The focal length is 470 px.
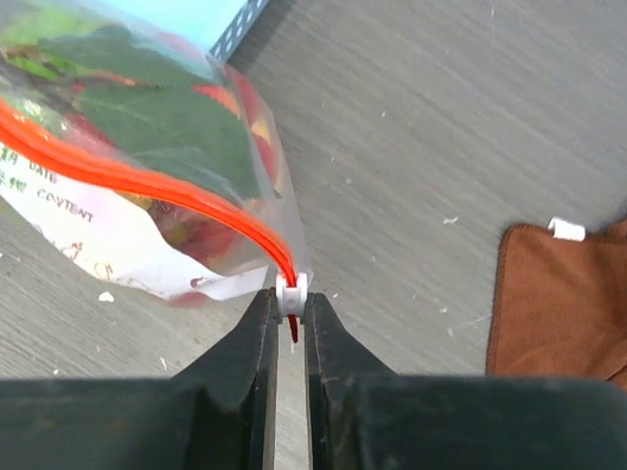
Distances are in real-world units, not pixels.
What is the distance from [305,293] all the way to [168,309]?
0.772 feet

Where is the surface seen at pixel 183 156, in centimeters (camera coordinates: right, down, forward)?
(-4.7, -2.8, 16.5)

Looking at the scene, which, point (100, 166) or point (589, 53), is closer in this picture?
point (100, 166)

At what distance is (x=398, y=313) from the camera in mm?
365

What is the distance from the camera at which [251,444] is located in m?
0.061

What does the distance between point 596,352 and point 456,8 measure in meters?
0.307

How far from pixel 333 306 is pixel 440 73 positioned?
0.214 meters

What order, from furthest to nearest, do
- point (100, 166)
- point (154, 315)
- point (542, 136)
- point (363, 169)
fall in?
point (542, 136), point (363, 169), point (154, 315), point (100, 166)

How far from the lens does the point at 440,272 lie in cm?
37.3

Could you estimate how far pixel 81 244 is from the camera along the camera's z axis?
7.24 inches

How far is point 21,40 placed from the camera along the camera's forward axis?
0.553ft

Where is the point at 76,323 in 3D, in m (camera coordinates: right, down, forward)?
(-0.174, 0.065, 0.333)

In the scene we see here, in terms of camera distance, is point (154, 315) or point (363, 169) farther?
point (363, 169)

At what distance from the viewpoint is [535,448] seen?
0.104 feet

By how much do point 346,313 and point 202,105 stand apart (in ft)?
0.725

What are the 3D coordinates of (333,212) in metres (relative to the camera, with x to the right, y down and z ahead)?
(0.016, -0.018, 0.369)

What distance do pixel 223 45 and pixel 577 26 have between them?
12.47 inches

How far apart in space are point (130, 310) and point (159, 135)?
0.691 ft

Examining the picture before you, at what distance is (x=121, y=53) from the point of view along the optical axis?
18.2cm

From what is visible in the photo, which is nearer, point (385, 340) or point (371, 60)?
point (385, 340)

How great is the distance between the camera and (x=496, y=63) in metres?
0.405

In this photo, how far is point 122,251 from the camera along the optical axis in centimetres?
17.8

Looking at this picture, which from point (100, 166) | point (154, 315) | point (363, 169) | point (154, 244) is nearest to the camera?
point (100, 166)
